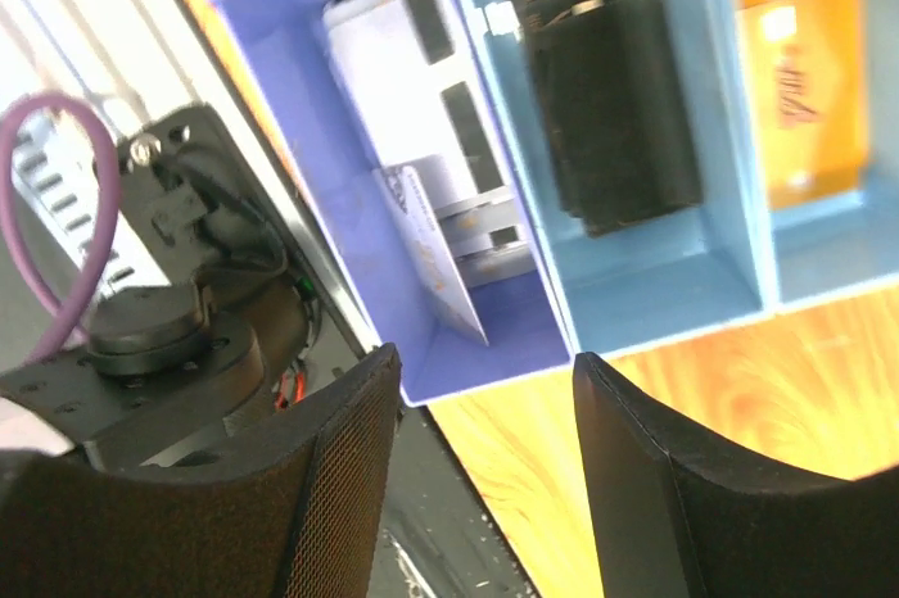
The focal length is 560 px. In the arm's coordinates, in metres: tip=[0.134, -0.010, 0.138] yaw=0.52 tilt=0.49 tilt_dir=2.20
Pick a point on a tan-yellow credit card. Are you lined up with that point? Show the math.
Tan-yellow credit card: pixel (800, 30)
Where the gripper would land: (504, 237)
Offset right in the picture: about 0.117 m
Offset up in the picture: about 0.092 m
Picture right, in the arm's axes = (cos(yaw), sin(yaw)) = (cos(0.52), sin(0.52)) = (0.868, 0.497)
Picture up, in the arm's axes = (-sin(yaw), cos(yaw)) = (-0.497, 0.868)
Move = offset right * picture right + offset up * picture up = 0.117 * (0.868, 0.497) + 0.092 * (-0.497, 0.868) = (0.056, 0.138) m
New position = tip + move = (0.134, -0.010) + (0.056, 0.138) = (0.190, 0.128) m
Distance to move = sqrt(0.056^2 + 0.138^2) = 0.149 m
Lined up (within 0.02 m)? 0.149 >= 0.02, so no
